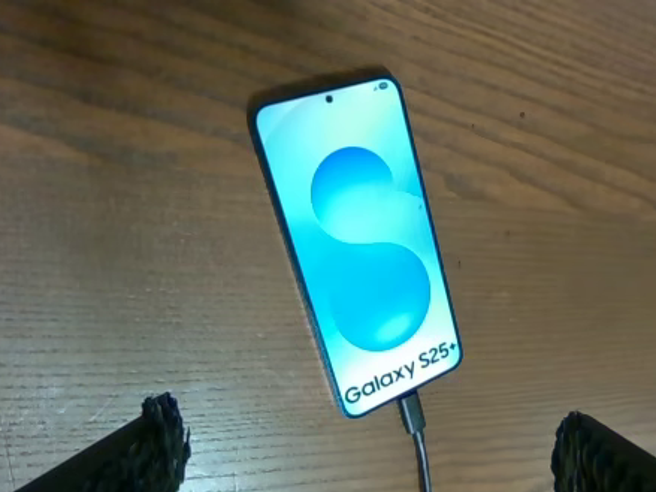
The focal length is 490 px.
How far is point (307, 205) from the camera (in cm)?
21.9
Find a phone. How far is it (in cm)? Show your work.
Location: (330, 132)
Endpoints: (320, 85), (398, 397)
Span in pixels = sqrt((398 - 320)**2 + (397 - 85)**2) = 322 px
Actual span ~ 15.7 cm
Distance = focal length * actual span / span in pixels = 490 * 15.7 / 322 = 23.9 cm
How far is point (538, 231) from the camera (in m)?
0.295
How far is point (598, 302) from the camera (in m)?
0.327
